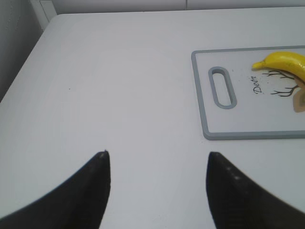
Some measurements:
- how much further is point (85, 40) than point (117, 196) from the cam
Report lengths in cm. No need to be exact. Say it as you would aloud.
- Twenty-six centimetres
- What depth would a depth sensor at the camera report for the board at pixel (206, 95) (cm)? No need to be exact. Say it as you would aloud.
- Forty-four centimetres
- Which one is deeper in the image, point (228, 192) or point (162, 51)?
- Point (162, 51)
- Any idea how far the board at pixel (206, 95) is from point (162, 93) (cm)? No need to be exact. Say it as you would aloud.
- Eight centimetres
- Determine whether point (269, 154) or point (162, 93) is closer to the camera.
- Point (269, 154)
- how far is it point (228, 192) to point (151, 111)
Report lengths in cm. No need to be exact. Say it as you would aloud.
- Thirty-four centimetres
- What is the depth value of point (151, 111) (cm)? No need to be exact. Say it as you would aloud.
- Forty-three centimetres
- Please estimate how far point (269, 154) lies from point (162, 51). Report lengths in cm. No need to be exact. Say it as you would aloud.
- Thirty-one centimetres
